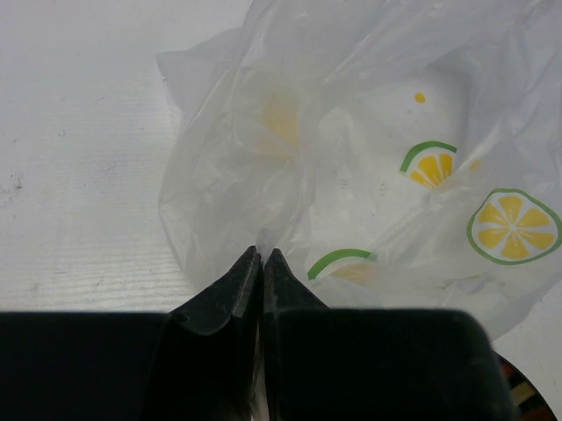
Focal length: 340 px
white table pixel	<79, 175>
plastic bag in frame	Yes.
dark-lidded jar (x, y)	Not in frame.
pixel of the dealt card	No dealt card in this image.
